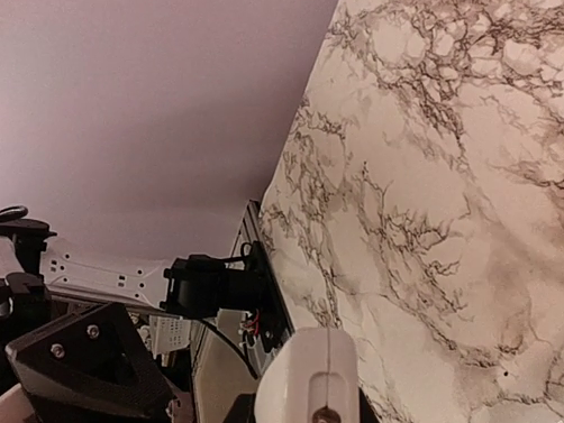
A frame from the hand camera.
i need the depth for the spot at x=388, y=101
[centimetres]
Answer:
37.1
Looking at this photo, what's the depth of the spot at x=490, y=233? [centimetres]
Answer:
23.0
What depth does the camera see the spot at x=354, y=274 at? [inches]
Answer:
14.7
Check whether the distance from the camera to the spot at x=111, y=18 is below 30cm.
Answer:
no
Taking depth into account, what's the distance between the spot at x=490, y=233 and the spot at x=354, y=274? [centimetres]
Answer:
16.5
